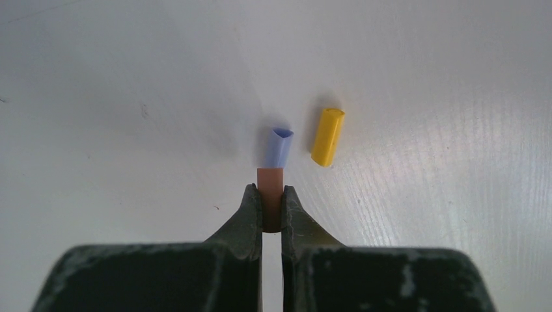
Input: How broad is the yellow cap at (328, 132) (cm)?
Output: 1.2 cm
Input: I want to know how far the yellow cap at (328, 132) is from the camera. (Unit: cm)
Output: 14.8 cm
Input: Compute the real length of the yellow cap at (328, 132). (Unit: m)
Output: 0.032 m
